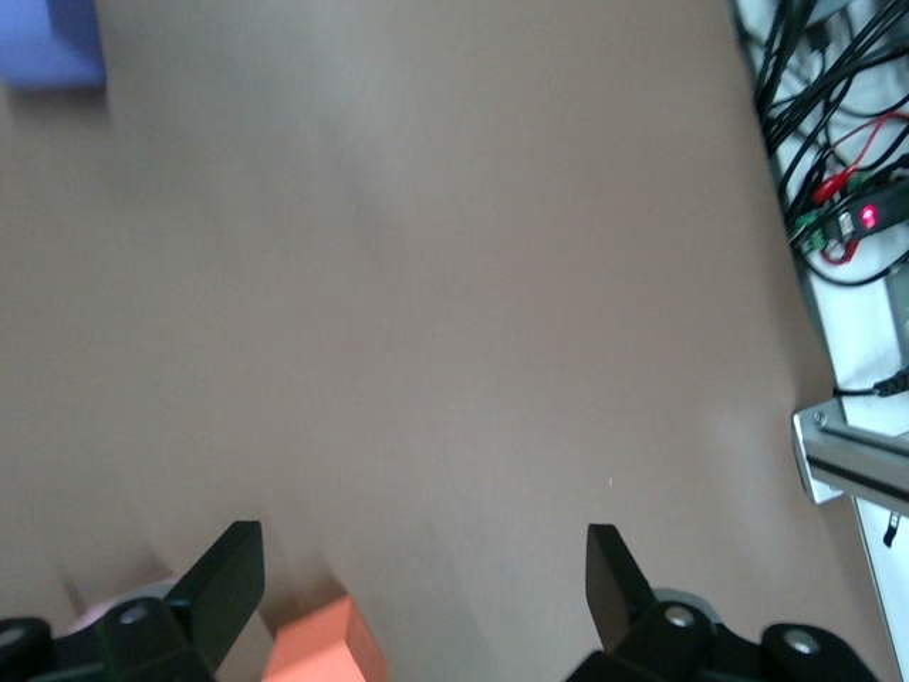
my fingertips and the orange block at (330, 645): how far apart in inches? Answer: 9.5 inches
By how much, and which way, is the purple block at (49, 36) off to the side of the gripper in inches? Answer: 8.8 inches to the left
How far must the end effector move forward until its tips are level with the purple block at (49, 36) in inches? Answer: 6.5 inches
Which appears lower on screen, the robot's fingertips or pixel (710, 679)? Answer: pixel (710, 679)
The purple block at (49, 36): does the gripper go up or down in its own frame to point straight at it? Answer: up
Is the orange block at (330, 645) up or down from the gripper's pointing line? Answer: down
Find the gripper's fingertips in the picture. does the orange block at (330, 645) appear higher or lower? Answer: lower
